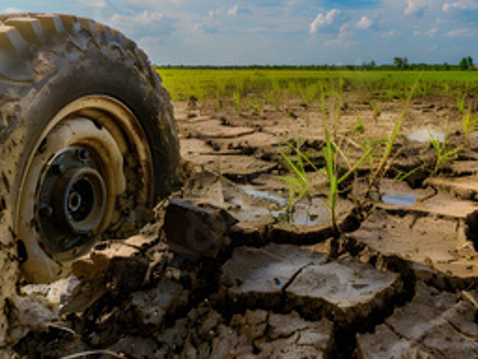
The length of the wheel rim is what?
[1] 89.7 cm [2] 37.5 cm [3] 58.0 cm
[2] 37.5 cm
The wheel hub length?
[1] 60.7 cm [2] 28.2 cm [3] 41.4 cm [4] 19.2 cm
[4] 19.2 cm
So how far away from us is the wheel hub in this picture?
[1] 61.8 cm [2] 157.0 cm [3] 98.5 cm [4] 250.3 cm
[3] 98.5 cm
